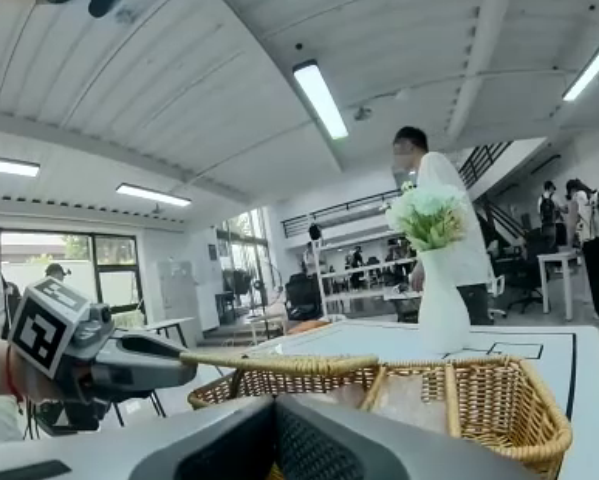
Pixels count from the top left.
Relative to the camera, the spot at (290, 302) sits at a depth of 407.7 cm.
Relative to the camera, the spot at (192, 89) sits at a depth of 192.1 cm.
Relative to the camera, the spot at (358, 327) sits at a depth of 74.4 cm.
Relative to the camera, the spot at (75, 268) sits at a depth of 303.6 cm.
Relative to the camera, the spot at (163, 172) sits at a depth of 283.9 cm.
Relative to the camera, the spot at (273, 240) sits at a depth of 505.3 cm.
